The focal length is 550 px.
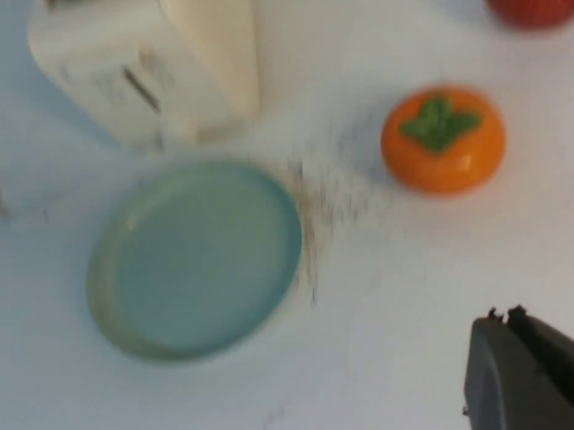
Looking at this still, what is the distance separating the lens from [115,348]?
0.45m

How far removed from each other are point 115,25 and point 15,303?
280 millimetres

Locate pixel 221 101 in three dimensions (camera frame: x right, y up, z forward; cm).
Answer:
(-5.4, 9.4, 45.9)

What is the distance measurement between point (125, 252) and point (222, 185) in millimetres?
103

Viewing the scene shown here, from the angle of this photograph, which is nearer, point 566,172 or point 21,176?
point 566,172

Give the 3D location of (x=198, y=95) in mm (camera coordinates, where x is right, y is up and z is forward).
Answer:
(-71, 96, 447)

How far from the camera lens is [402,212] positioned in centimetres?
43.8

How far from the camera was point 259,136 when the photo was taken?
0.54 meters

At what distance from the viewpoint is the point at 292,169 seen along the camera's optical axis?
50.3cm

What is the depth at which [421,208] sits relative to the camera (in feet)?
1.42

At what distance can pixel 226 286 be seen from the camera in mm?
432

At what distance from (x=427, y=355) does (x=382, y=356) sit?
0.03m

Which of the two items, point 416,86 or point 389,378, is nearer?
point 389,378

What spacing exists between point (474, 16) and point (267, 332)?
1.112ft

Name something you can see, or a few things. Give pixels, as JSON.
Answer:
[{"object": "toaster", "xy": [147, 66]}]

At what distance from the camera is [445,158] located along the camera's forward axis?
0.38 meters

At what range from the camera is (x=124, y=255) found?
482 millimetres

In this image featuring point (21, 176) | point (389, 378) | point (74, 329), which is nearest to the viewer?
point (389, 378)
